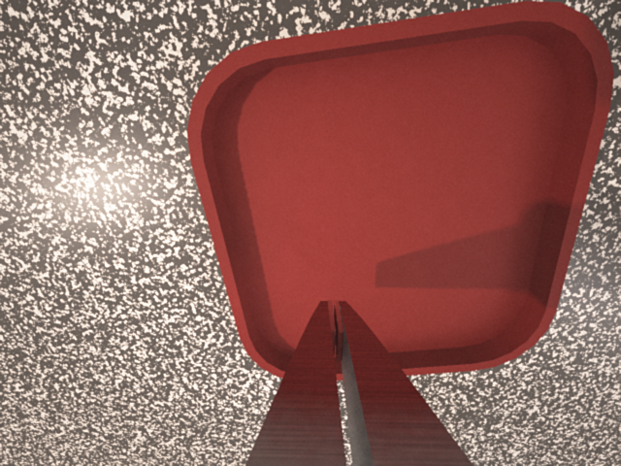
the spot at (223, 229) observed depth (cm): 12.7
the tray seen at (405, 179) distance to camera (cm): 12.7
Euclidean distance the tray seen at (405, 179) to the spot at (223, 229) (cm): 9.6
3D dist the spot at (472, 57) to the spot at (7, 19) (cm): 20.3
